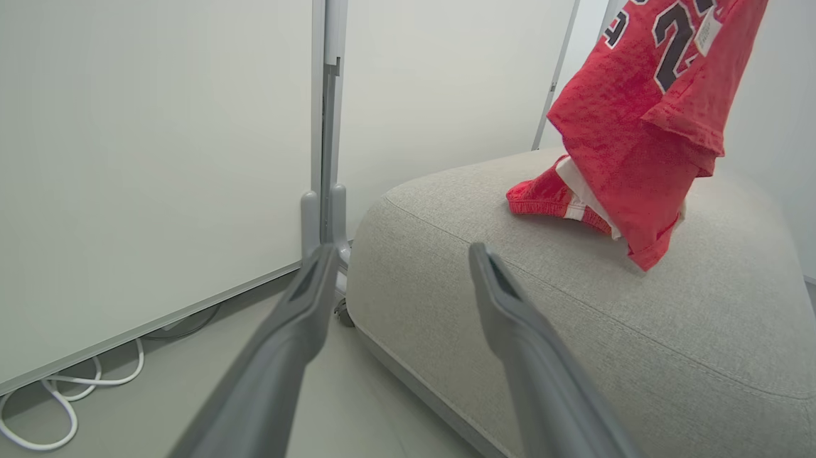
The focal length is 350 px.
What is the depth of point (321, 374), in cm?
62.1
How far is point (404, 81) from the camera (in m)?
0.809
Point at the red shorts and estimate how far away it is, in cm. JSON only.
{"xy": [549, 196], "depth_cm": 41.8}
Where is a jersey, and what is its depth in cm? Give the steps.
Pixel: (649, 90)
Edge pixels: (583, 65), (723, 136)
Apparent size = √((723 - 583)² + (136 - 65)²) = 157 px
Real size ≈ 13.0 cm
Distance from the camera = focal length × real size / apparent size = 350 × 13.0 / 157 = 29.0 cm
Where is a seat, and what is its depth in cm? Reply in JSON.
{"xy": [599, 339], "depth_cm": 32.1}
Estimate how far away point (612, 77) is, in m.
0.303
